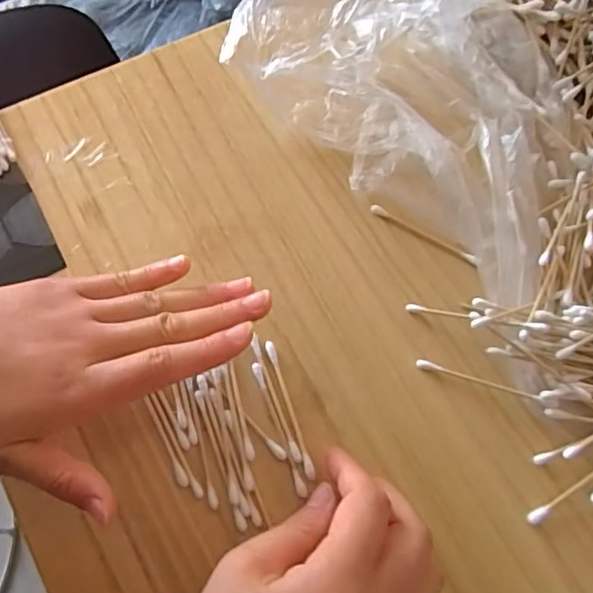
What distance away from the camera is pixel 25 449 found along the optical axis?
0.837 feet

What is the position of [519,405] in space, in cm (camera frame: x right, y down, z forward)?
(11.7, 5.8, 33.5)

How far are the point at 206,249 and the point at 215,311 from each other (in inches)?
2.93

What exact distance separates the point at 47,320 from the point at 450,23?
0.979ft

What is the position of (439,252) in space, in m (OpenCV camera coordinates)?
(0.084, -0.026, 0.370)

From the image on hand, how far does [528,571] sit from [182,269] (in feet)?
0.729

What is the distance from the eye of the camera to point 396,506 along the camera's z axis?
0.879 feet

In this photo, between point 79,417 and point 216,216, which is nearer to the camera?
point 79,417

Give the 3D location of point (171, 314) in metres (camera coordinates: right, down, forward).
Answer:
(-0.060, 0.008, 0.285)

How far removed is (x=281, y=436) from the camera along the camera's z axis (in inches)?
12.30

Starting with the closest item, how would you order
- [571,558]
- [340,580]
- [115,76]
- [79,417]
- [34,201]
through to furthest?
[340,580] < [79,417] < [571,558] < [34,201] < [115,76]

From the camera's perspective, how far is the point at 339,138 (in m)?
0.383

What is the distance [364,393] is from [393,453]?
0.034 m

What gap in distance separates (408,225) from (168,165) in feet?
0.496

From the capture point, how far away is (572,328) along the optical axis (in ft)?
1.092

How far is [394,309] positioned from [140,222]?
0.156m

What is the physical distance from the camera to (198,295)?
0.967 ft

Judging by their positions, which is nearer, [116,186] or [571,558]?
[571,558]

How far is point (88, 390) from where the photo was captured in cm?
25.8

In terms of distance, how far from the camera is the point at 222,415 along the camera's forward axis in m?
0.312

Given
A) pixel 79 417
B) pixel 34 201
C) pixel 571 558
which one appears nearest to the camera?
pixel 79 417

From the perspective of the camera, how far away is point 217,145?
1.245 feet

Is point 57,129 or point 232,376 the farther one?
point 57,129
